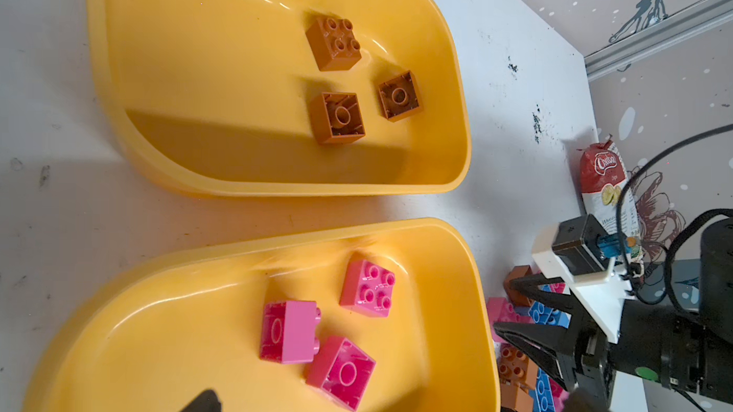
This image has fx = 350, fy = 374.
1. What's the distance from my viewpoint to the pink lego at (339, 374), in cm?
21.9 cm
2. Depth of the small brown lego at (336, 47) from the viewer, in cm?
26.7 cm
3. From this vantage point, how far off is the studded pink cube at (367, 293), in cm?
25.0 cm
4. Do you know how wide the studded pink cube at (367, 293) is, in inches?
1.4 in
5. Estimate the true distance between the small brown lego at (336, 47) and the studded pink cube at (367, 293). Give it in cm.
17.3 cm
